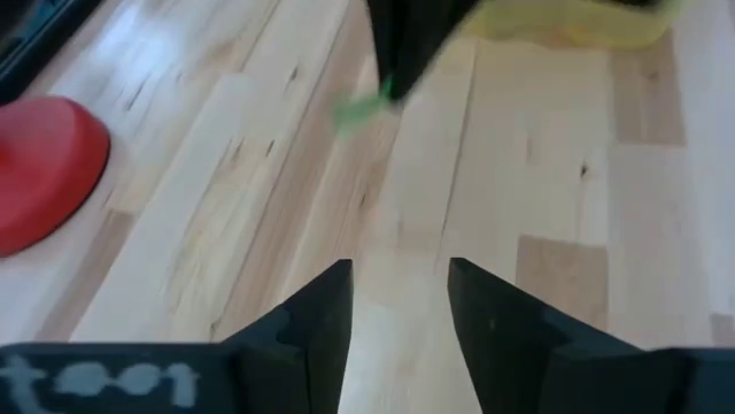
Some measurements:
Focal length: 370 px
Question: Tell me the horizontal and vertical moves to align the end effector with the yellow bin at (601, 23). Measure in inches.
Answer: Right by 6.1 in, then up by 3.6 in.

Question: Quick check: fingertips to the yellow bin, along the approach axis, how far? Measure in inches.
Answer: Around 7.9 in.

